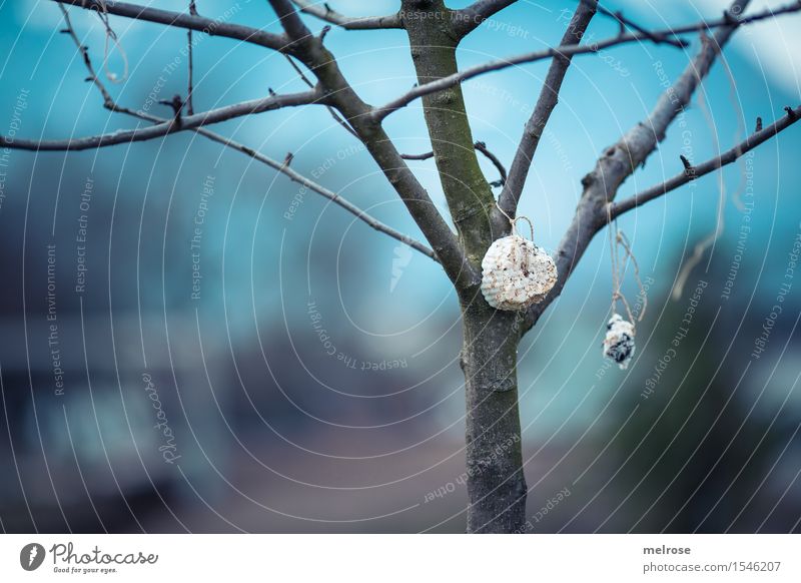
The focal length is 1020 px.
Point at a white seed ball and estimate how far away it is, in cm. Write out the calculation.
Position in the image: (516, 273)
Edge pixels: (482, 289), (551, 258)
Apparent size = √((551 − 482)² + (289 − 258)²) = 76 px
Physical size ≈ 7.0 cm
Distance from the camera = focal length × physical size ÷ apparent size = 1020 × 7.0 ÷ 76 = 93.9 cm
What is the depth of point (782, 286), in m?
1.20
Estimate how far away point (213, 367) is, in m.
1.20
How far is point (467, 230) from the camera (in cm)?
96.7
